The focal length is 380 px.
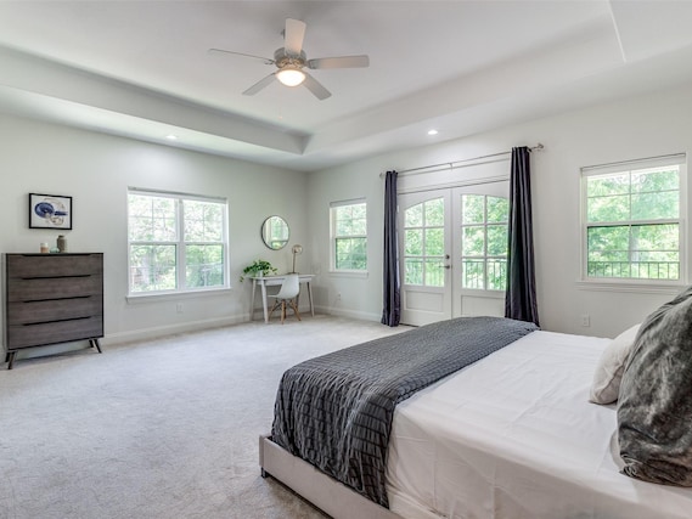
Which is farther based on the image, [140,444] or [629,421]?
[140,444]

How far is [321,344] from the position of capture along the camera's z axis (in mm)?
4610

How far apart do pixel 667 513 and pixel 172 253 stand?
18.2 ft

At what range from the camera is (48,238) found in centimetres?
428

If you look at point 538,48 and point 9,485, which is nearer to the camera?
point 9,485

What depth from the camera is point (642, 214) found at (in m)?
3.86

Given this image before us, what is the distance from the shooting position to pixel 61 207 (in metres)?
4.33

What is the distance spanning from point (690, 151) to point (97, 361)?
614cm

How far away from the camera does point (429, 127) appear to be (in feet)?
14.9

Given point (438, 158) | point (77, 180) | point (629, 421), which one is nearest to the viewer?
point (629, 421)

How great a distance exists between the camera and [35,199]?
4145 mm

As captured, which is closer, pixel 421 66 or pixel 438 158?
pixel 421 66

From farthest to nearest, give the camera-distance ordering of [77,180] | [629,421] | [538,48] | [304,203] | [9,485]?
[304,203] → [77,180] → [538,48] → [9,485] → [629,421]

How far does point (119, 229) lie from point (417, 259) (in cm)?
403

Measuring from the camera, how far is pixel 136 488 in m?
1.86

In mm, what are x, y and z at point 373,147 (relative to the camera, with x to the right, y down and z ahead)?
(401, -1613, 5467)

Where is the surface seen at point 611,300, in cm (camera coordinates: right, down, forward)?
(275, 43, 398)

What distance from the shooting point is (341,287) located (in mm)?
6597

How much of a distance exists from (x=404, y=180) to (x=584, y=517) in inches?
196

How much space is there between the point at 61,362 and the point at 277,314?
317 centimetres

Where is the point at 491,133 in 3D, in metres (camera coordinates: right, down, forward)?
(1.81, -1.57, 4.73)

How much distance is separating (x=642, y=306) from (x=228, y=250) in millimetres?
5291

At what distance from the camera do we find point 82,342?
449 centimetres
